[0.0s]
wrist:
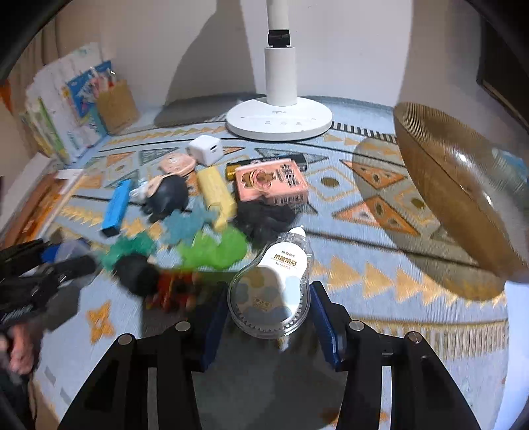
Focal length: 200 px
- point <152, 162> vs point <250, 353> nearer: point <250, 353>
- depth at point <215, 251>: 5 inches
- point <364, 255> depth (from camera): 6 inches
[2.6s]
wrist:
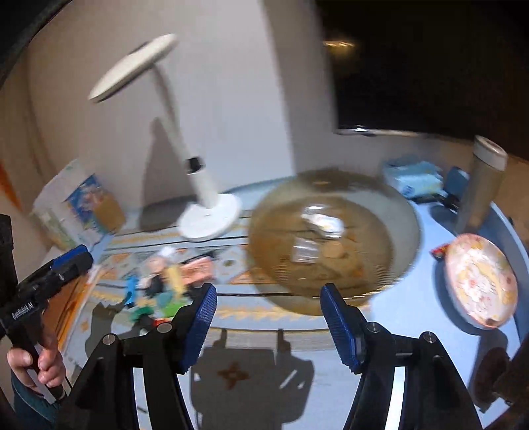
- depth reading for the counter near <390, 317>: 9 inches
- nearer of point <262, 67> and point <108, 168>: point <262, 67>
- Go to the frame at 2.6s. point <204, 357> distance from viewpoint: 10 inches
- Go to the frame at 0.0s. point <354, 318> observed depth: 5 inches
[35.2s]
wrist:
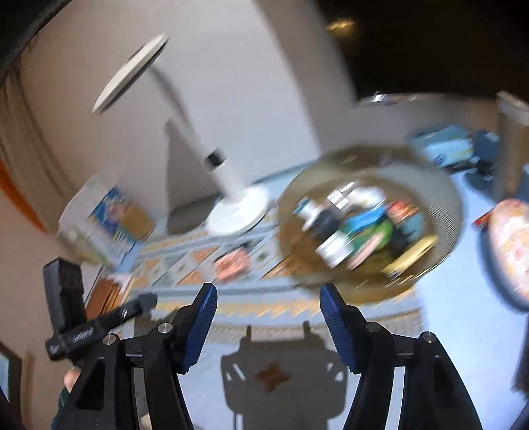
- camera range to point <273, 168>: 19 inches
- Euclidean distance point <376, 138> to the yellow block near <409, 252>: 12 inches
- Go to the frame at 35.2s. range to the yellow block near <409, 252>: 8 inches
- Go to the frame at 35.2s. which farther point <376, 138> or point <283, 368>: point <376, 138>
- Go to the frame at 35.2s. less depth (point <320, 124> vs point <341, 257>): point <341, 257>
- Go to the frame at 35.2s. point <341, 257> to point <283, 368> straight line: 6 inches
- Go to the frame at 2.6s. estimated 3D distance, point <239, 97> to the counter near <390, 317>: 19 inches
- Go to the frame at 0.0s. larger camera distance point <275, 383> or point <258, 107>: point <258, 107>
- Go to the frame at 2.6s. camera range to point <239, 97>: 14 inches
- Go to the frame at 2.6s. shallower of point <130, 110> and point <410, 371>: point <410, 371>
